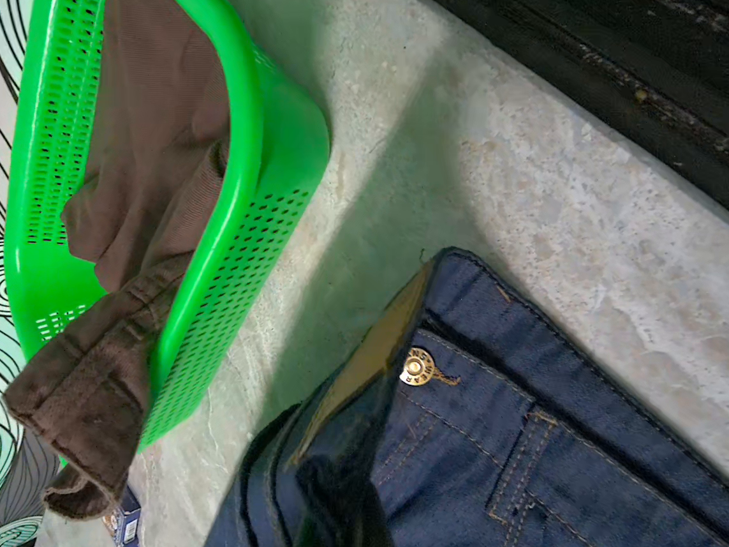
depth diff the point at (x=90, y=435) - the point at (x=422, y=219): -1.8 inches
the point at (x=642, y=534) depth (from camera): 7.4 inches
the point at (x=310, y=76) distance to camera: 10.7 inches
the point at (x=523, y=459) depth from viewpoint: 8.3 inches
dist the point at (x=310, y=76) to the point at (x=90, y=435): 8.8 inches
